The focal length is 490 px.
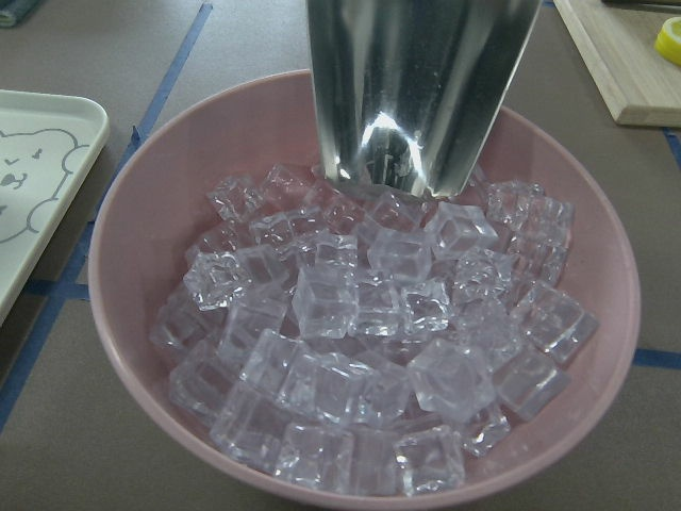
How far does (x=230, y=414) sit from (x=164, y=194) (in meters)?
0.104

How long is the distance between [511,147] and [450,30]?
0.066 meters

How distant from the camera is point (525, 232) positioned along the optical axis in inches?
9.21

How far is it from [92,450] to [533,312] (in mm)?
206

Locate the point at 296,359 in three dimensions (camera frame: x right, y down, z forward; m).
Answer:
(-0.017, 0.039, 0.191)

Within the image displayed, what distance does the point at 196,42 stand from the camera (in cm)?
42.6

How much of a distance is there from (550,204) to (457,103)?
0.064 metres

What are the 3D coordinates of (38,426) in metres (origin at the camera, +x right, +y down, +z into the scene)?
(-0.141, 0.078, 0.230)

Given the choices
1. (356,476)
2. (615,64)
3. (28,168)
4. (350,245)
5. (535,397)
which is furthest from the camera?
(615,64)

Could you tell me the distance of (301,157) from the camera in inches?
10.84

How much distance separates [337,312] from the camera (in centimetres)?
21.3

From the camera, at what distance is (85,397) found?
23.9 cm

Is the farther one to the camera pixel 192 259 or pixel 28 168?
pixel 28 168

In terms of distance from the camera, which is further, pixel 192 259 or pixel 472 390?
pixel 192 259

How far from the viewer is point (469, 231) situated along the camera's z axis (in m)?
0.236

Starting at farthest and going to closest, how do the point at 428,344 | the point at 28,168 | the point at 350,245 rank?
the point at 28,168
the point at 350,245
the point at 428,344

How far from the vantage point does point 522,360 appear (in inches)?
7.80

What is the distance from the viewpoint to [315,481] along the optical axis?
0.531ft

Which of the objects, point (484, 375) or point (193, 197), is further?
point (193, 197)

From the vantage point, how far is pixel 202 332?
0.209m

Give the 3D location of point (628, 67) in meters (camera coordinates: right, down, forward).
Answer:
(0.240, -0.159, 0.412)

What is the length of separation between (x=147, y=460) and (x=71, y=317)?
9.1 centimetres

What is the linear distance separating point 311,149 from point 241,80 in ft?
0.522
